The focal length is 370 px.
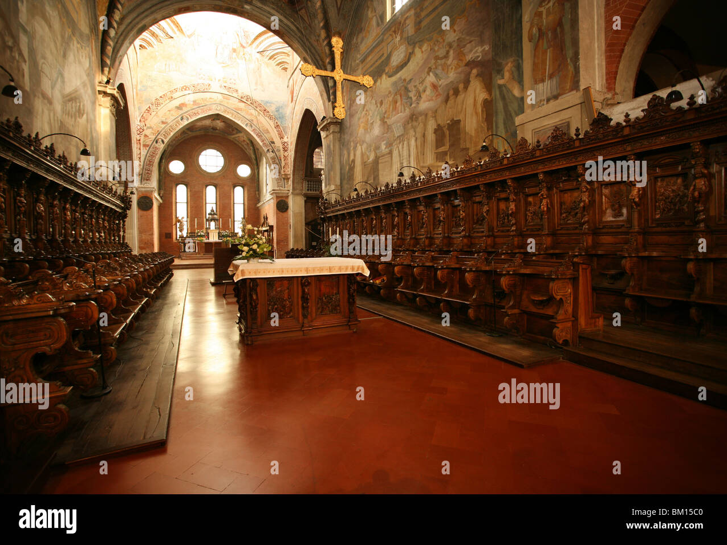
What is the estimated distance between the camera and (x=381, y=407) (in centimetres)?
289

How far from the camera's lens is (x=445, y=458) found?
7.11 feet

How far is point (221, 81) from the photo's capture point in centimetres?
2062

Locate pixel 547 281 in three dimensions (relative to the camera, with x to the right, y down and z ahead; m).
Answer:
(2.27, 0.12, 4.55)

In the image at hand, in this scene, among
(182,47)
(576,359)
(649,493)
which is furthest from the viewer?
(182,47)

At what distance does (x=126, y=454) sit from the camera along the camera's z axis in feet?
7.42

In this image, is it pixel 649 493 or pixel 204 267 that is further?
pixel 204 267

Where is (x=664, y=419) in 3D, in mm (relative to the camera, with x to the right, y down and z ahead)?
(2143, 1046, 2628)

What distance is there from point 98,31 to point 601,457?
1454cm

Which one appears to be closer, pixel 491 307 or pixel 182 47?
pixel 491 307

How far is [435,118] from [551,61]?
349 centimetres

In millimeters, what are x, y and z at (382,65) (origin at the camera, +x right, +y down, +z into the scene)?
(619, -6597, 11725)

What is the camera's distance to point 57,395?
2.18 m

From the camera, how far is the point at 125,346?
15.2ft

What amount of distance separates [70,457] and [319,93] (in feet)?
52.7

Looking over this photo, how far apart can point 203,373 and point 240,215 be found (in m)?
27.4

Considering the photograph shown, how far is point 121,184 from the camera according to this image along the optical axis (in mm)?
16207

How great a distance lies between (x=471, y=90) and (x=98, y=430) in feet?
28.0

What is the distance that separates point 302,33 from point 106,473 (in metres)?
16.2

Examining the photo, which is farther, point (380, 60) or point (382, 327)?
point (380, 60)

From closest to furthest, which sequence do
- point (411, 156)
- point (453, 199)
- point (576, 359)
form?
point (576, 359) < point (453, 199) < point (411, 156)

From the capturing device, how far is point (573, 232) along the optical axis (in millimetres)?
5436

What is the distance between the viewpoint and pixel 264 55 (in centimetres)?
2059
